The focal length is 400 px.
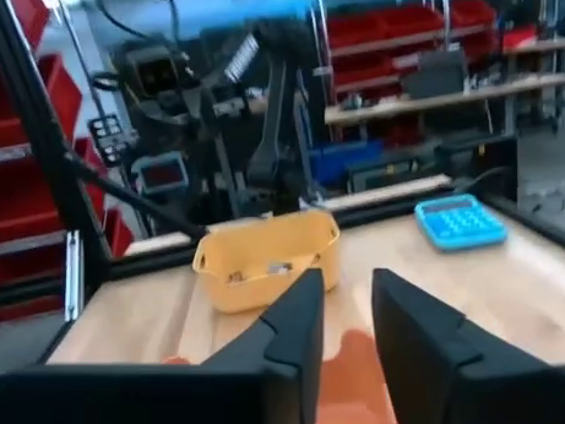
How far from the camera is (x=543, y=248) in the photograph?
52.2 centimetres

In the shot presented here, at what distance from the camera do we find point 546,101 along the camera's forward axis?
372.7 centimetres

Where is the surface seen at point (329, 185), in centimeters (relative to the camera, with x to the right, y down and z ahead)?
(32.2, -18.1, 270.4)

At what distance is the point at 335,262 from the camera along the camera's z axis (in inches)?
20.61

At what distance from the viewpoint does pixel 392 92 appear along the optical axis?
11.046 feet

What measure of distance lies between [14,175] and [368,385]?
1762mm

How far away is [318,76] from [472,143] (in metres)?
1.613

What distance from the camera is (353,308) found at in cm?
49.3

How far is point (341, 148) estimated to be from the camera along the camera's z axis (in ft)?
8.996

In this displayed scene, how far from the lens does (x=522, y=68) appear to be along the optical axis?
327.7cm

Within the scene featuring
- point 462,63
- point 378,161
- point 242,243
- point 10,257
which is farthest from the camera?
point 462,63

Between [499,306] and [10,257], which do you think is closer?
[499,306]

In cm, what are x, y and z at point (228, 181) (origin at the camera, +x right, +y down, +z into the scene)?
(-40.7, -23.0, 307.5)

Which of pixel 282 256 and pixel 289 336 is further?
pixel 282 256

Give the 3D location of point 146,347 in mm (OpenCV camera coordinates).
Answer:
(-171, 171, 512)

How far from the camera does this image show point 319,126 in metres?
3.373

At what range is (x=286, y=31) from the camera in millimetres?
698

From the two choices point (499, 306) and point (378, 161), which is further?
point (378, 161)

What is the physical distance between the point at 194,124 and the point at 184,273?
0.301 m

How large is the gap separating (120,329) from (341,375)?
35.5cm

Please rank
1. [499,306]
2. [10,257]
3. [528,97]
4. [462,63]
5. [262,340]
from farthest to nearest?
[528,97]
[462,63]
[10,257]
[499,306]
[262,340]

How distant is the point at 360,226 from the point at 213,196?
2520 mm

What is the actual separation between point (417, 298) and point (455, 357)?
0.024m
